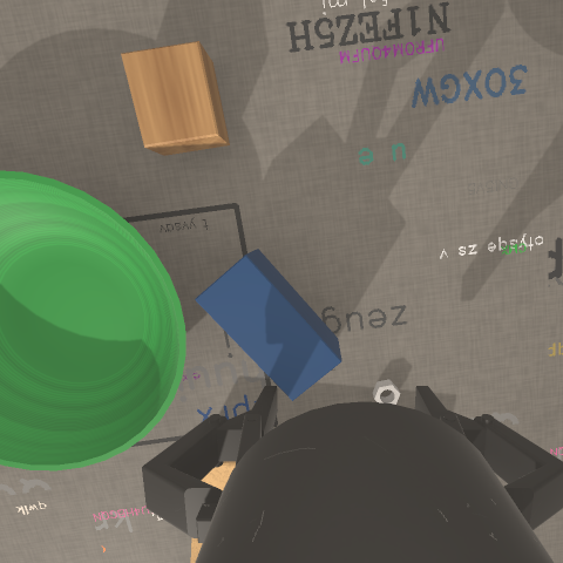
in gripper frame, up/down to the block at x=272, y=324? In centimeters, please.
up 4.1 centimetres
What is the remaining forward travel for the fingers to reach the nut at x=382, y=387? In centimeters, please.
1.8 centimetres
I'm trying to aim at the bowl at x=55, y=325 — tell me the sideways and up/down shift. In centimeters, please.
left 15.2 centimetres / up 3.3 centimetres
